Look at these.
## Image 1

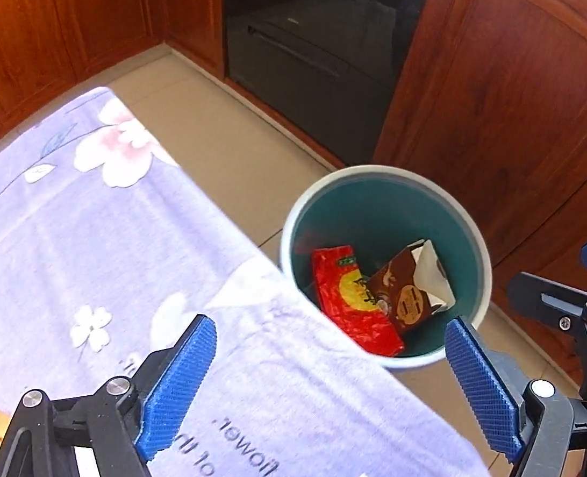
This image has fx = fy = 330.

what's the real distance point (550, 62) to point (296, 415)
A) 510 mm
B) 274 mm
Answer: A)
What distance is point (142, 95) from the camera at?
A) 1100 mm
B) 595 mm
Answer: A)
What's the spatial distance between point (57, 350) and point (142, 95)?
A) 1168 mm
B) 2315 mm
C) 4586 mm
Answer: A)
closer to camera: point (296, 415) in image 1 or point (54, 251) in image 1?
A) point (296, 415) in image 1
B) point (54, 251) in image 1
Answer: A)
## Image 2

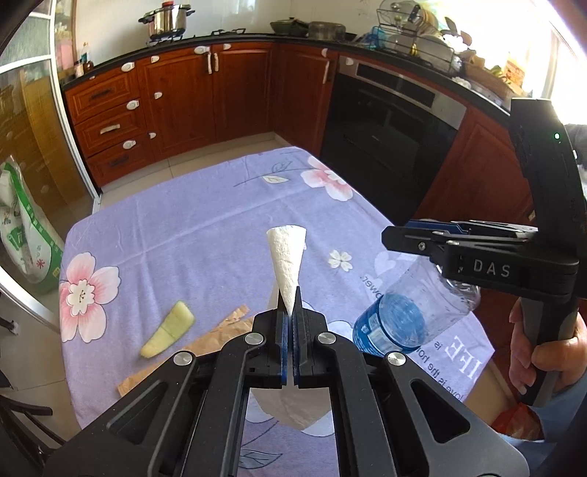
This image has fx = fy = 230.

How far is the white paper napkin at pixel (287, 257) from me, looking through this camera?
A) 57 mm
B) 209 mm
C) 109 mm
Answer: C)
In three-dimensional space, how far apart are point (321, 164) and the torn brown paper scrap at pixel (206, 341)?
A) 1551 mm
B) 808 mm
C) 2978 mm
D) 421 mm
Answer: D)
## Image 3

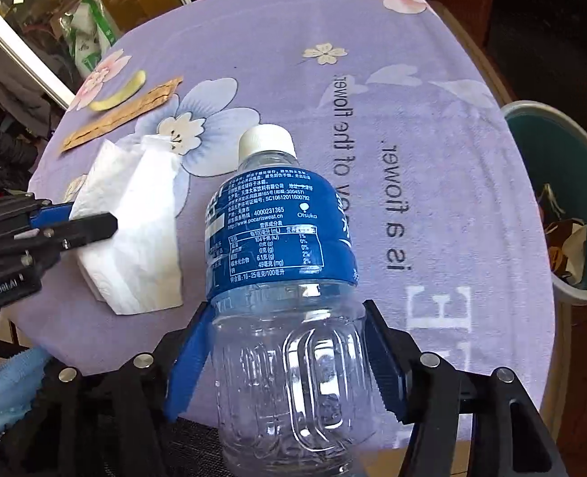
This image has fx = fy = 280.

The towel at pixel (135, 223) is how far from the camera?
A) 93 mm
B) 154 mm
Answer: B)
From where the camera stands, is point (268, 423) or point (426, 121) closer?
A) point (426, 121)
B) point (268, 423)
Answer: B)
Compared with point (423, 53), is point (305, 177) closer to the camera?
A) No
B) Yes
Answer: B)
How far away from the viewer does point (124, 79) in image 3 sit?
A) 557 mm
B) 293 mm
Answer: B)
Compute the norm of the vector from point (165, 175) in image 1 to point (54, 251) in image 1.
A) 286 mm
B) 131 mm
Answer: B)
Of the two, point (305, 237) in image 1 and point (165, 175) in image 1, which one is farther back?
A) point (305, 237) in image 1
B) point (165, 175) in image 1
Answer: A)
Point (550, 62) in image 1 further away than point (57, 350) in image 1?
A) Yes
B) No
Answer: A)
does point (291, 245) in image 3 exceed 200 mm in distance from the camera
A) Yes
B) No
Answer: B)
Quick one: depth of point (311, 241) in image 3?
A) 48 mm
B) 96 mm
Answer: B)
